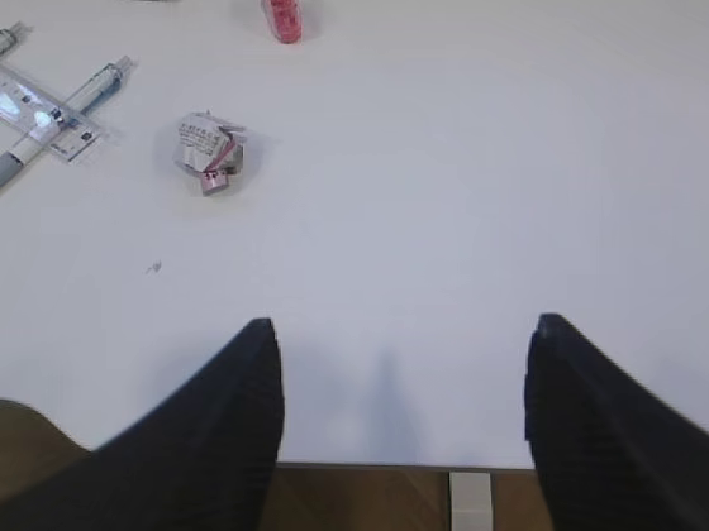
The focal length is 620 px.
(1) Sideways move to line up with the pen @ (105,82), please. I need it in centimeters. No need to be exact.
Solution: About 18 centimeters to the left.
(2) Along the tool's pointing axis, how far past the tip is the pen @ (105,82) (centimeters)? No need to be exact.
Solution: 30 centimeters from the fingertips.
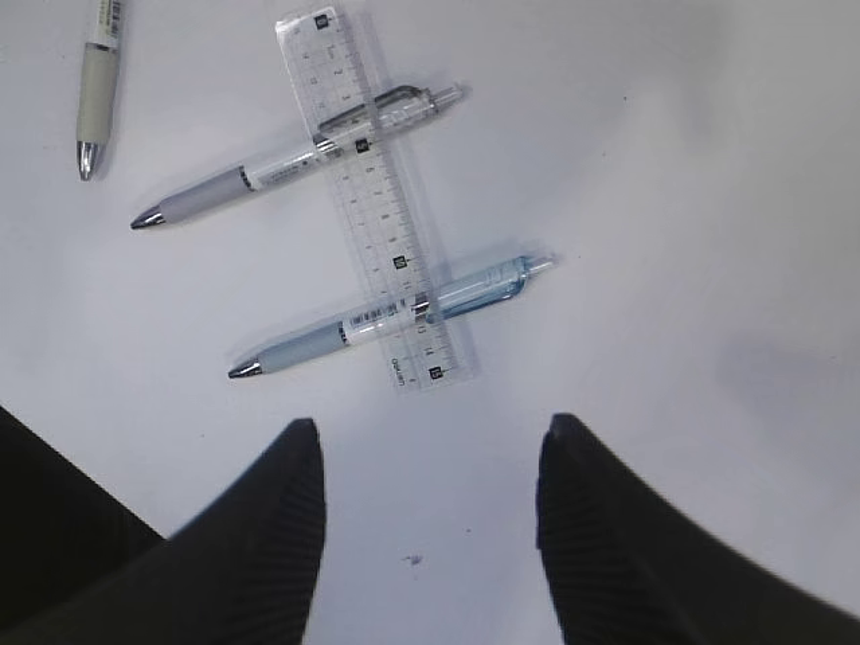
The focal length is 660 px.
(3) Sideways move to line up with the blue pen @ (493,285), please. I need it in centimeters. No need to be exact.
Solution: About 3 centimeters to the right.
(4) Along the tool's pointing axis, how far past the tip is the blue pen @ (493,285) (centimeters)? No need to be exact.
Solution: 15 centimeters from the fingertips.
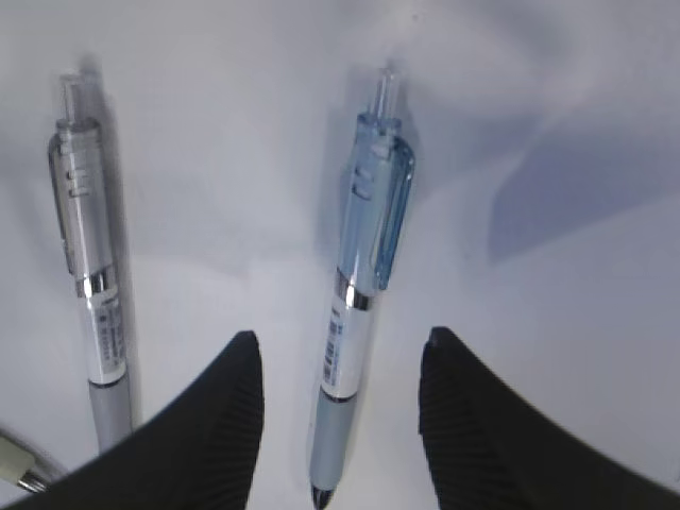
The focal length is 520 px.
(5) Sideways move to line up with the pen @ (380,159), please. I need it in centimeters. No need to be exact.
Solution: About 1 centimeter to the right.
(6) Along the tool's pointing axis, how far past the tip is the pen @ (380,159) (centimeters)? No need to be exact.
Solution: 2 centimeters from the fingertips.
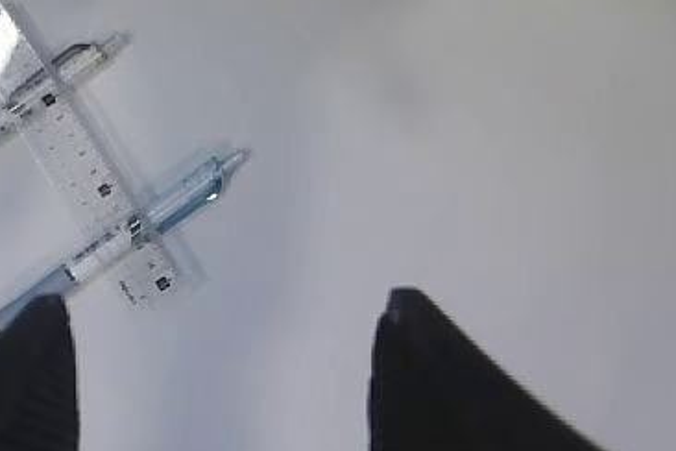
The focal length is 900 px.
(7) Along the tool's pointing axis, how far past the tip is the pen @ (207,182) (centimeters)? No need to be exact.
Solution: 27 centimeters from the fingertips.
